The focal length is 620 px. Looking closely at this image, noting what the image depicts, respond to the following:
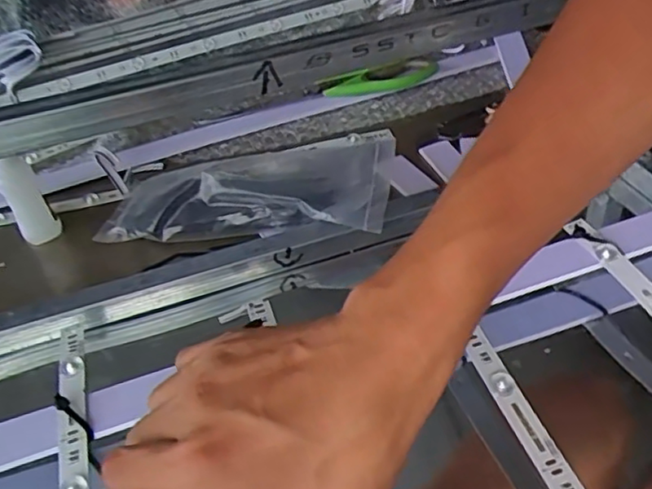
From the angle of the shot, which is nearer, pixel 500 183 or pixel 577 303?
pixel 500 183

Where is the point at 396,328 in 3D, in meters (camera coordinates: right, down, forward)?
(0.027, 0.032, 0.240)

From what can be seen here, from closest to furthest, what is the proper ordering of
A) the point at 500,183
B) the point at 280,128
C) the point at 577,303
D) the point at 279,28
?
the point at 500,183 → the point at 577,303 → the point at 280,128 → the point at 279,28

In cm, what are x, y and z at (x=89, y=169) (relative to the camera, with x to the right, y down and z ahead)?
(-25.1, -8.0, 66.0)

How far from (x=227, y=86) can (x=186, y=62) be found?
0.05 metres

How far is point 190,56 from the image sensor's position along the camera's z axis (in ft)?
2.16

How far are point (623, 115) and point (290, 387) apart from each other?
179mm

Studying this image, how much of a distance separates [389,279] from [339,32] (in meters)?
0.52

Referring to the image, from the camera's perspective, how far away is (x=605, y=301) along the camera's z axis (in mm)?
417

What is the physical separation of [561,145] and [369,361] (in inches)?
4.62

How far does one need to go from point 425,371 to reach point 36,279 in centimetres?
34.3

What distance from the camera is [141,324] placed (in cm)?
42.3

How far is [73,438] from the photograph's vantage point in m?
0.32

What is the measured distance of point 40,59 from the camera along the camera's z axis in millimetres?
625

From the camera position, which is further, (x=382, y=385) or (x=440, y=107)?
(x=440, y=107)

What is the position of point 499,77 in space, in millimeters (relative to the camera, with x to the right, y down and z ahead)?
(169, -163, 609)

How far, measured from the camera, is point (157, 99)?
67.6 cm

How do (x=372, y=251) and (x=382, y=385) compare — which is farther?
(x=372, y=251)

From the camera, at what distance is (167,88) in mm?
671

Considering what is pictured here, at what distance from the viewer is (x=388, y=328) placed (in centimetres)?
24.0

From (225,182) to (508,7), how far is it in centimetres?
22.1

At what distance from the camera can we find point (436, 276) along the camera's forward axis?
0.803 feet

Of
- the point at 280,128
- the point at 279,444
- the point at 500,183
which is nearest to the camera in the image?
the point at 279,444
